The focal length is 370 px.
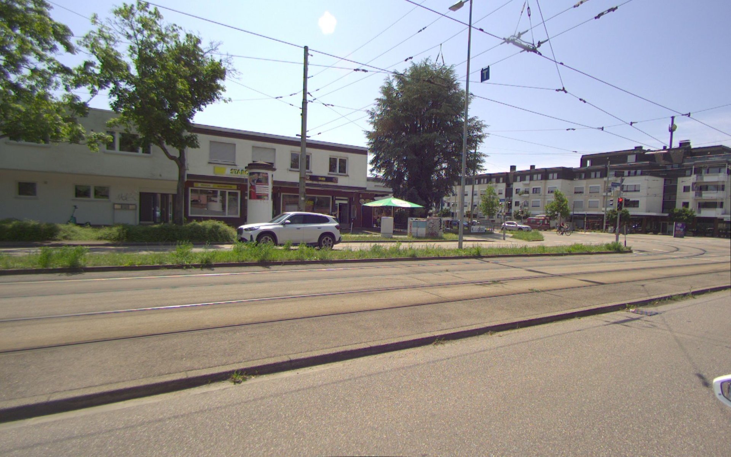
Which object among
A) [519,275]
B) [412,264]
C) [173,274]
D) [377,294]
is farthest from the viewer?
[412,264]

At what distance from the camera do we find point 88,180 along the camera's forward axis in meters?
23.9

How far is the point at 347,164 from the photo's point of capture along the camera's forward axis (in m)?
31.2

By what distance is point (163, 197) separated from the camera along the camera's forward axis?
26.6 meters

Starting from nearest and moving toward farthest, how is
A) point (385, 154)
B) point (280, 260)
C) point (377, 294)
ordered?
point (377, 294) < point (280, 260) < point (385, 154)

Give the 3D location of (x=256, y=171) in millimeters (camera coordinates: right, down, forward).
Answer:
(-6193, -3165, 20666)

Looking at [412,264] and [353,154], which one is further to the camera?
[353,154]

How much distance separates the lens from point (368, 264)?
1132 cm

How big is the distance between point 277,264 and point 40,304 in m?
5.36

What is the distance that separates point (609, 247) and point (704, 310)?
14.9m

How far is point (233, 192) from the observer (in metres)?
31.5

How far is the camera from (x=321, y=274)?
9.34 metres

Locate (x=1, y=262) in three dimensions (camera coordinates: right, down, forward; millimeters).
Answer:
(-7759, 637, 7924)

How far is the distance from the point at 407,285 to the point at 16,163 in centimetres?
2433

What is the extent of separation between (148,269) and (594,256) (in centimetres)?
1658

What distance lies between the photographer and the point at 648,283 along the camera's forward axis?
9586 mm

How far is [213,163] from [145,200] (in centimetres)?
537

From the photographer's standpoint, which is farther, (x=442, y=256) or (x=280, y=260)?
(x=442, y=256)

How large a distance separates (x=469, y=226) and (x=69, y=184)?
3069cm

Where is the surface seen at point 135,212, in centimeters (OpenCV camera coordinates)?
(-1574, -122, 2534)

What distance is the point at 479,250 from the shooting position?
1531 cm

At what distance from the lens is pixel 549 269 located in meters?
11.7

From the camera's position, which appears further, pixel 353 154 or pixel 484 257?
pixel 353 154
